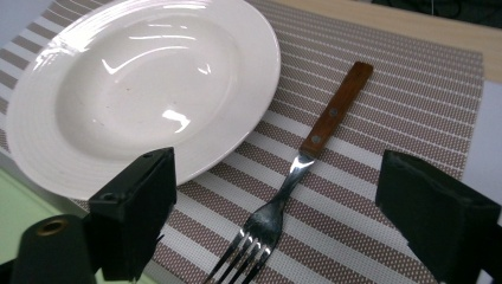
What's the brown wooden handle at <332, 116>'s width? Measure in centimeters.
1.5 cm

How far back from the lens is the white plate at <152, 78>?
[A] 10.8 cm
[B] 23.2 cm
[B] 23.2 cm

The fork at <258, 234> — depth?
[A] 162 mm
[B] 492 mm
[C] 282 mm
[A] 162 mm

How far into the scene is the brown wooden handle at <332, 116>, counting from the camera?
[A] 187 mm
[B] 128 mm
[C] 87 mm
[A] 187 mm

